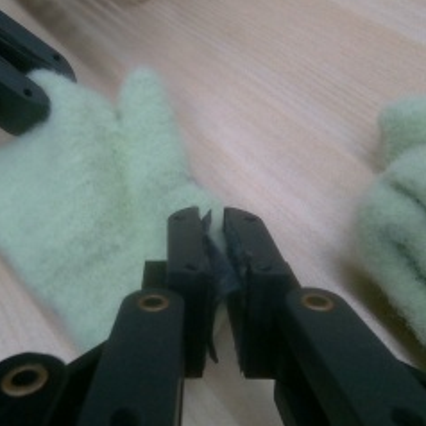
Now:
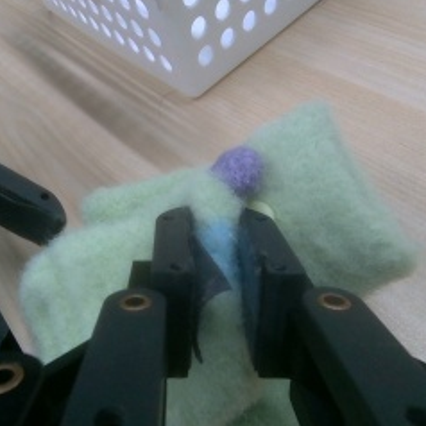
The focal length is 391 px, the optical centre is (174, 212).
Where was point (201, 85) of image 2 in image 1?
out of view
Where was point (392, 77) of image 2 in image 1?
out of view
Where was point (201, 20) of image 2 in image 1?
out of view
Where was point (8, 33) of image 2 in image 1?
out of view
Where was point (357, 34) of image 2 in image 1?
out of view
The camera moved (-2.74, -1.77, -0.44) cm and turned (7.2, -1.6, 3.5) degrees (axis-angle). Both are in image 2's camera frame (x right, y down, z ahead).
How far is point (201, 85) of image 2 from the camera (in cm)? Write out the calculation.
Same point in image 1: out of view, so can't triangulate
Estimated depth ≈ 20.1 cm
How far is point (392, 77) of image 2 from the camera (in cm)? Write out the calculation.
Same point in image 1: out of view, so can't triangulate
Estimated depth ≈ 17.8 cm
